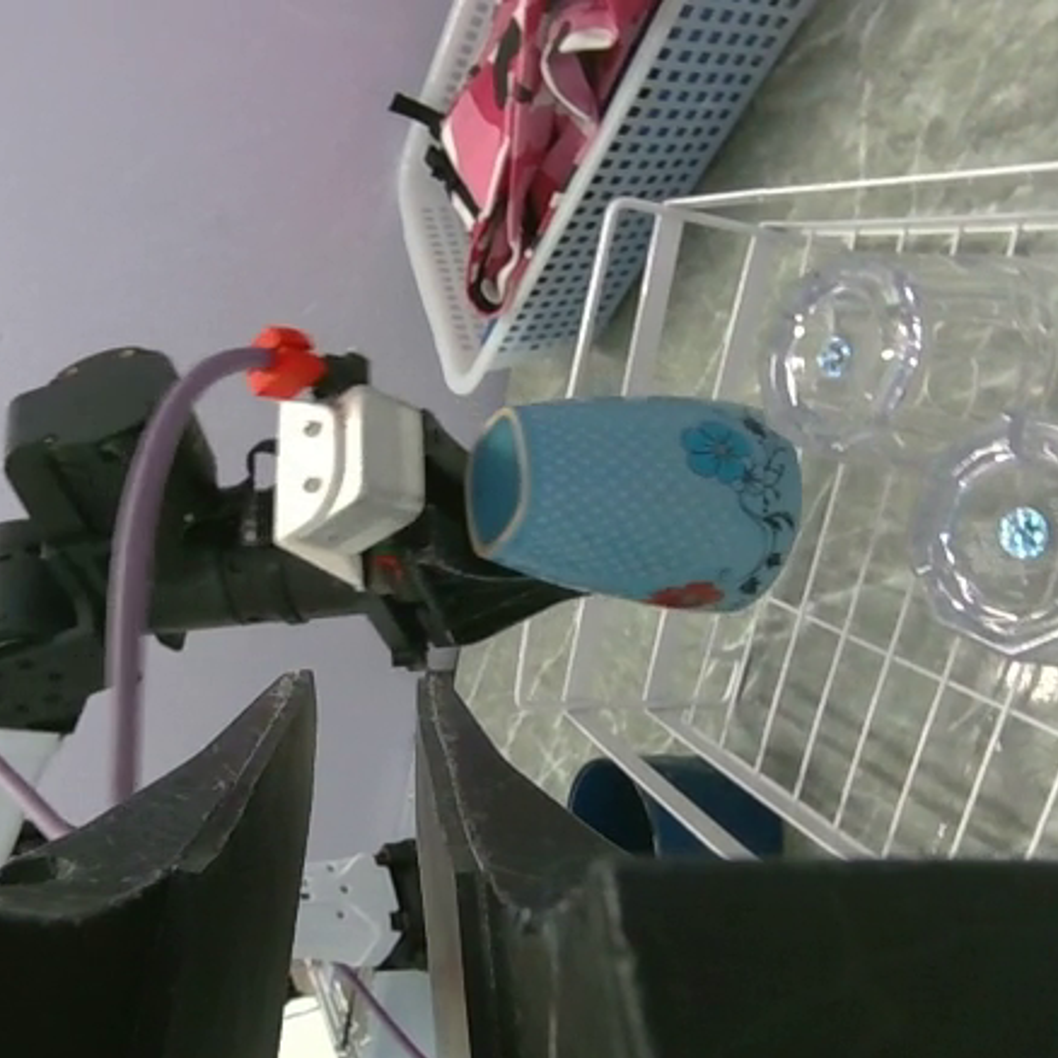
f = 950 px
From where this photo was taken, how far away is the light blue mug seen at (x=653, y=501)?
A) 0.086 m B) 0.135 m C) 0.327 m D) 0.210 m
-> C
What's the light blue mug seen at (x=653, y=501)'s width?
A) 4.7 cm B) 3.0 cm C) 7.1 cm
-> C
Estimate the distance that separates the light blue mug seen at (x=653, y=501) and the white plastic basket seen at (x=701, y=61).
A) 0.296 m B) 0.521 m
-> A
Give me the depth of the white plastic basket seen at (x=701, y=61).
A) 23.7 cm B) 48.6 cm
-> B
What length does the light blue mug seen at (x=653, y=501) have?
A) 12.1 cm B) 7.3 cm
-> A
